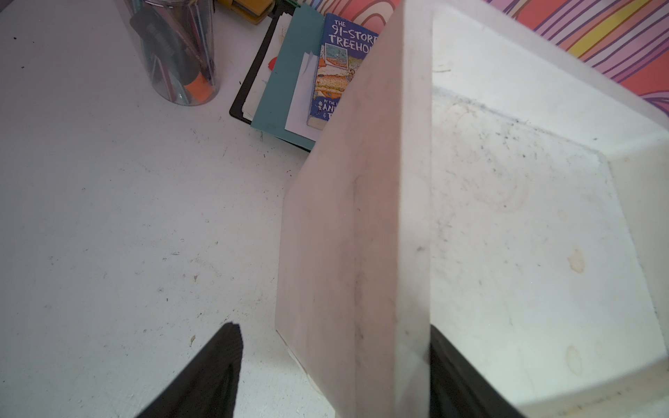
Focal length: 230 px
jaw tips to the blue book seen at x=336, y=72 forward along the gripper's axis: 0.35 m
vertical fingertip jog to the blue book seen at x=336, y=72 in wrist frame: up by 0.10 m
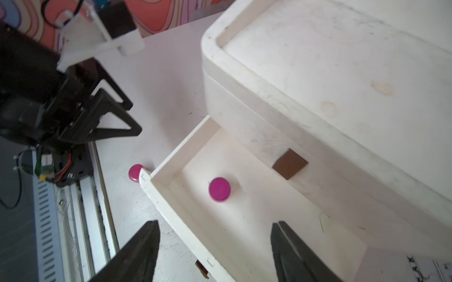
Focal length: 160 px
jaw tips to the square brown handle forward along the gripper's axis: 0.08 m
vertical fingertip jog to the white plastic drawer chest in wrist frame: up by 0.07 m
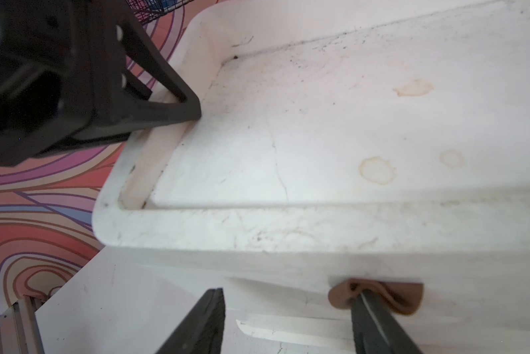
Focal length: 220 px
vertical fingertip jog to the brown loop handle seen at x=398, y=298 in wrist frame: up by 0.01 m
